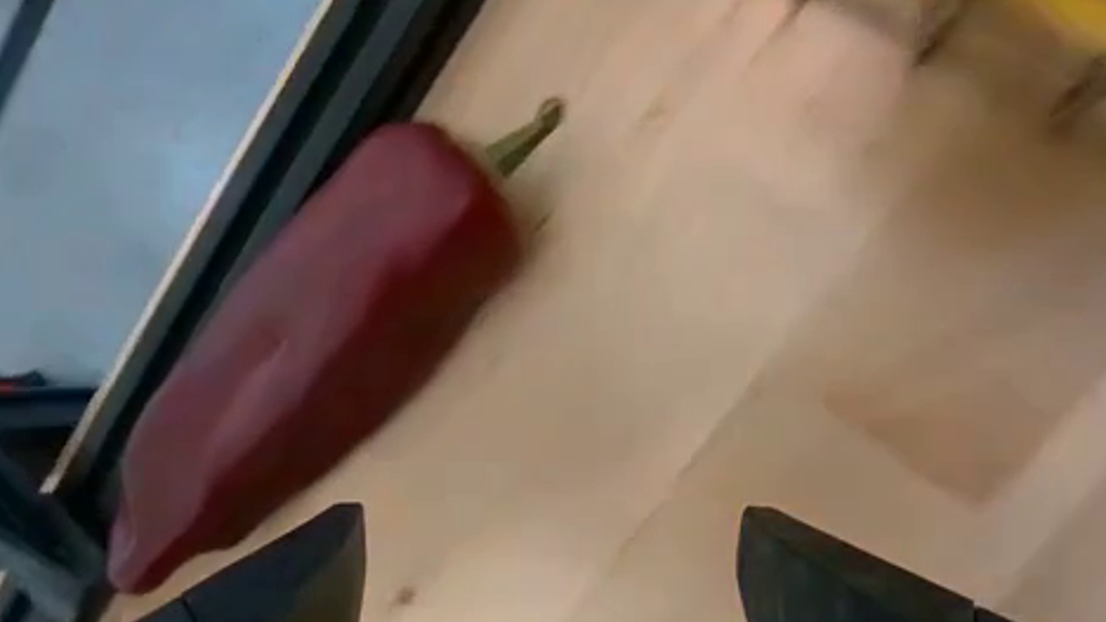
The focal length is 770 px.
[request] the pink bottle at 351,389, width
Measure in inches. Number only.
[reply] no pink bottle visible
